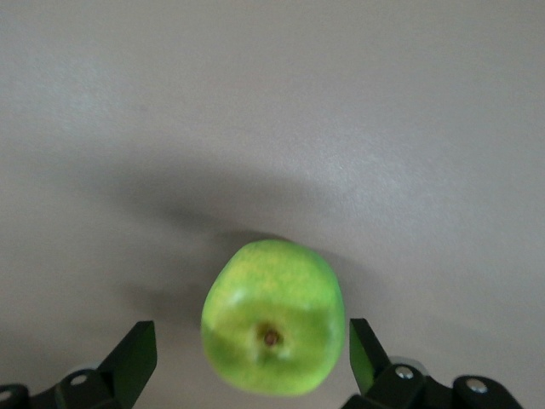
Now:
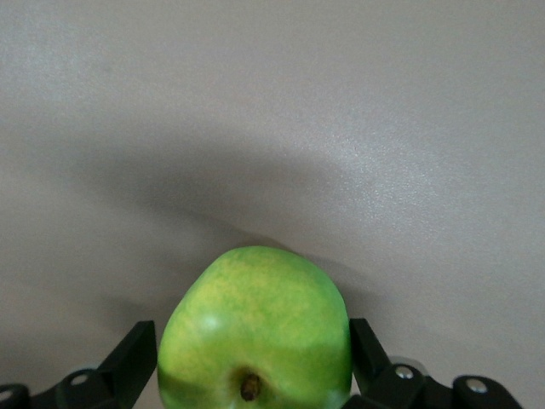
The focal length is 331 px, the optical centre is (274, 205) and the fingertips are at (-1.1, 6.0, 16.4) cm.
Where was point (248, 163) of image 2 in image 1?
[256, 177]
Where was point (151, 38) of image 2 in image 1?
[177, 84]
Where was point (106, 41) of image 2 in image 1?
[143, 88]
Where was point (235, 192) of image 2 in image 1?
[245, 201]
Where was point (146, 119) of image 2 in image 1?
[175, 146]
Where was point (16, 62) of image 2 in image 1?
[73, 107]
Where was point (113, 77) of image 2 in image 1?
[149, 115]
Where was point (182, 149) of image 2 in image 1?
[203, 169]
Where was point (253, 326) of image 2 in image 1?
[270, 291]
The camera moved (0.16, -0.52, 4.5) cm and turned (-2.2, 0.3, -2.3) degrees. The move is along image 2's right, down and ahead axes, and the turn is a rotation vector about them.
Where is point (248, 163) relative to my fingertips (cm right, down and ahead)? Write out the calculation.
Same point in image 1: (256, 177)
Lens distortion: small
Without the rotation = (256, 177) rotated by (2.2, -0.3, 2.3) degrees = (256, 163)
Parallax in x = 256 - 248 = 8 px, too small to triangulate
Depth by eye ≈ 16.6 cm
Right of the camera = (x - centre x) * depth / focal length = (248 - 274) * 16.6 / 331 = -1.3 cm
Down from the camera = (y - centre y) * depth / focal length = (163 - 205) * 16.6 / 331 = -2.1 cm
From the fingertips = (right, down, depth) - fingertips = (-1.3, -2.1, 16.6) - (-1.1, 6.0, 16.4) = (-0.2, -8.1, 0.2) cm
Between the fingers? no
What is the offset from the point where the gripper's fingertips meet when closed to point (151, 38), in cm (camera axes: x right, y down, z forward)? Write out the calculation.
Same point in image 1: (177, 84)
Lens distortion: small
Without the rotation = (177, 84) rotated by (2.2, -0.3, 2.3) degrees = (179, 65)
Parallax in x = 179 - 151 = 28 px
Pixels from centre = 179 - 274 = -95 px
Depth = (focal length * move right - pixels from centre * move ahead) / parallax = (331 * 0.16 - (-95) * 4.5) / 28 = (52.96 - (-427.5)) / 28 = 480.46 / 28 = 17.2 cm
Right of the camera ≈ -6.5 cm
Down from the camera ≈ -8.8 cm
From the fingertips = (right, down, depth) - fingertips = (-6.5, -8.8, 17.2) - (-1.1, 6.0, 16.4) = (-5.4, -14.8, 0.8) cm
Between the fingers? no
